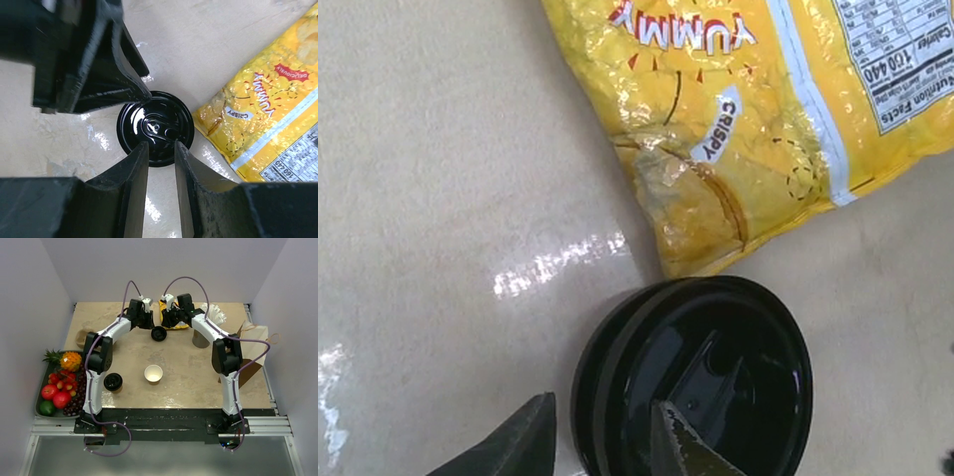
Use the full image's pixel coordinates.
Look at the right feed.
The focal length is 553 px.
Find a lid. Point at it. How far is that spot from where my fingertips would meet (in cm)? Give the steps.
Where the fingertips would meet: pixel (602, 410), depth ≈ 14.8 cm
Lid: pixel (737, 357), depth ≈ 19.9 cm
Forward = object depth - fingertip depth = 19.9 - 14.8 = 5.1 cm
Right of the fingertips ≈ 4.6 cm
Down from the fingertips ≈ -1.0 cm
Straight-line distance = sqrt(forward^2 + right^2 + down^2) = sqrt(5.1^2 + 4.6^2 + (-1.0)^2) = 6.9 cm
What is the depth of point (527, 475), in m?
0.100
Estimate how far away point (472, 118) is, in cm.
19.1
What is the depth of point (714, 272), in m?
0.203
